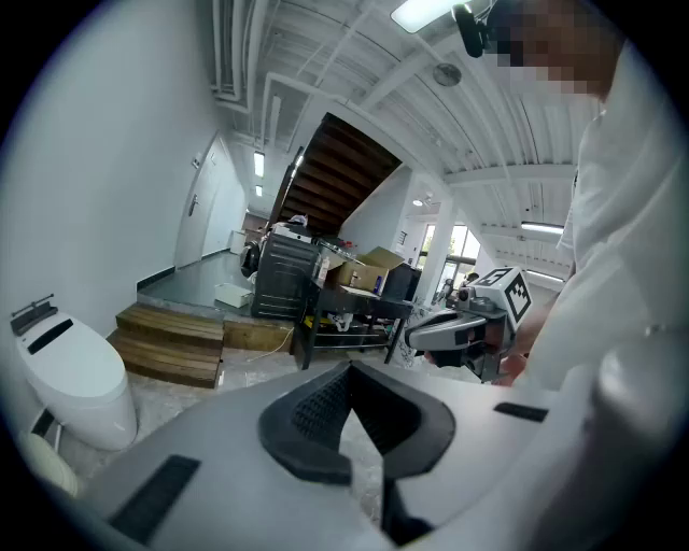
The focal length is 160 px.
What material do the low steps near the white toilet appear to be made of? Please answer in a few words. Brown wood
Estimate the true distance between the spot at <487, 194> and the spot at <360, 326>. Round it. Looks like 3.0 metres.
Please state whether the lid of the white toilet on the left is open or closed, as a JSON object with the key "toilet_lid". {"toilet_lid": "closed"}
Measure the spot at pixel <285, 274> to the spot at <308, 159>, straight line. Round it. Around 1.9 metres.
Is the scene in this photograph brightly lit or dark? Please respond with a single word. Bright
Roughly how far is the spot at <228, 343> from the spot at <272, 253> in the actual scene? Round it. My estimate is 1.0 metres.
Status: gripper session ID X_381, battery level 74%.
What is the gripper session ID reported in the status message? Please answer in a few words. Session ID X_381
